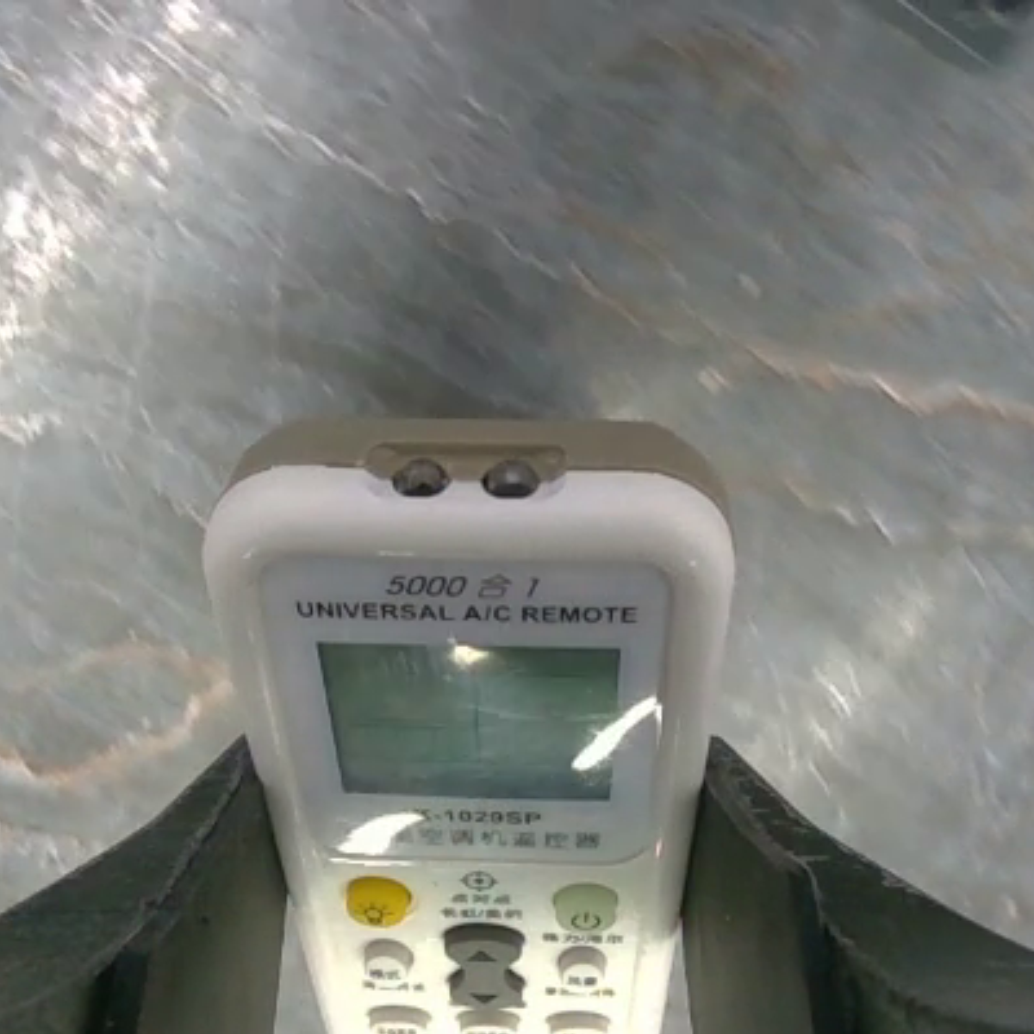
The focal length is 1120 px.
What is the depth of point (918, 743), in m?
0.204
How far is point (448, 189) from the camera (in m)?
0.153
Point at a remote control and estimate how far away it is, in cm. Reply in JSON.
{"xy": [469, 569], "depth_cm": 10.1}
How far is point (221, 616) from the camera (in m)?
0.108
